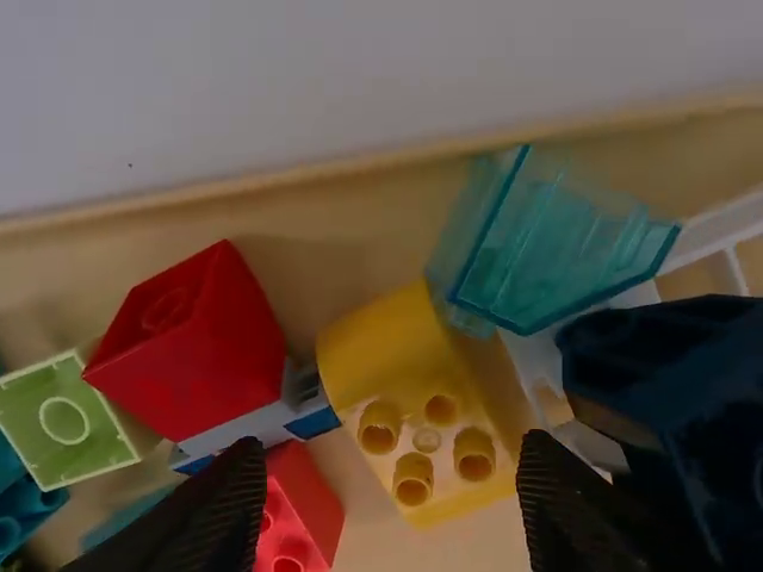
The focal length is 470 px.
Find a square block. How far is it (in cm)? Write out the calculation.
Location: (64, 418)
Edge pixels: (29, 367), (89, 477)
Size in pixels = sqrt((89 - 29)**2 + (477 - 367)**2) = 125 px
True size ~ 3.2 cm
Depth = focal length * true size / size in pixels = 470 * 3.2 / 125 = 12.0 cm
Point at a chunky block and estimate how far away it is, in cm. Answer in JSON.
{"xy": [196, 352], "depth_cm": 10.0}
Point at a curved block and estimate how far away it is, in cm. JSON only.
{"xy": [380, 346], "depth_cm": 10.9}
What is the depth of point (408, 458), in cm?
11.1
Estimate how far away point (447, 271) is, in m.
0.113
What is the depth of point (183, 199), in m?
0.116
